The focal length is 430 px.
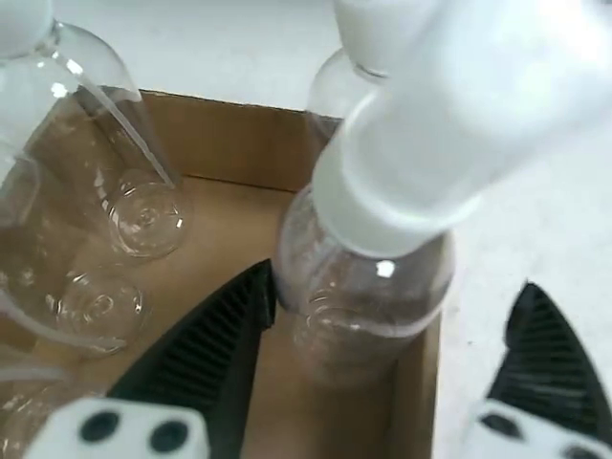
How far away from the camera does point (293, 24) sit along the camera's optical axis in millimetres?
286

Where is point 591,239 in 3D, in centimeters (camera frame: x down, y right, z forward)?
(0.4, 12.8, 20.0)

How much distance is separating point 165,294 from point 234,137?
74 millimetres

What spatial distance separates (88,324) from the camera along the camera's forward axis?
0.180 m

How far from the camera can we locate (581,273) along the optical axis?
191 millimetres

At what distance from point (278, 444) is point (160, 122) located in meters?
0.139

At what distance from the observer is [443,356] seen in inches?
6.87

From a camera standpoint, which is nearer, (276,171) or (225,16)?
(276,171)

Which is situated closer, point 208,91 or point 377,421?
point 377,421

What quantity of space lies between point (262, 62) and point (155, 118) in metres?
0.104

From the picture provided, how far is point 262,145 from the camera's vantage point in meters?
0.187

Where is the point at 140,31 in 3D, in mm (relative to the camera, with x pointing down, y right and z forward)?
(-131, -114, 284)

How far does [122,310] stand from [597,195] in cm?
22.8

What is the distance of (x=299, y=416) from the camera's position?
0.535ft

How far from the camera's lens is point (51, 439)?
2.72 inches

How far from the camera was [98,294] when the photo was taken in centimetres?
18.7

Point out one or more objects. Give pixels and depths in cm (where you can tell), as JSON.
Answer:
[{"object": "cardboard box", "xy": [230, 134], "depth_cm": 18.5}, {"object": "clear bottle", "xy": [363, 297]}]
